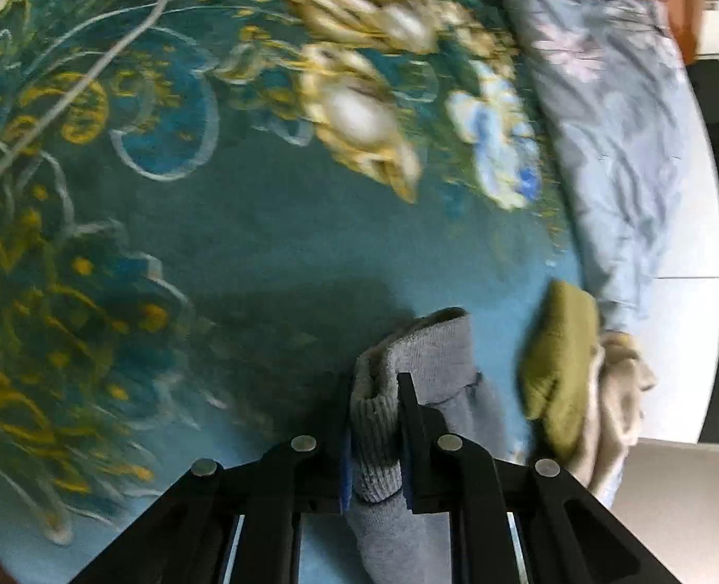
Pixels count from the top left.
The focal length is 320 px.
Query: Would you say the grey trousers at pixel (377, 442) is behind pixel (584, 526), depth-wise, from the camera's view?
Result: Yes.
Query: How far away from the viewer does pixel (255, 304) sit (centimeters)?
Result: 15.3cm.
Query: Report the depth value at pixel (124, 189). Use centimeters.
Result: 11.1cm.
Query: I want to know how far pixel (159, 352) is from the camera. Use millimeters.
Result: 122mm.
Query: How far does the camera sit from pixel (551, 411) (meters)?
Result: 0.310m.
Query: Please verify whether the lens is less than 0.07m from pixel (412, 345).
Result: No.
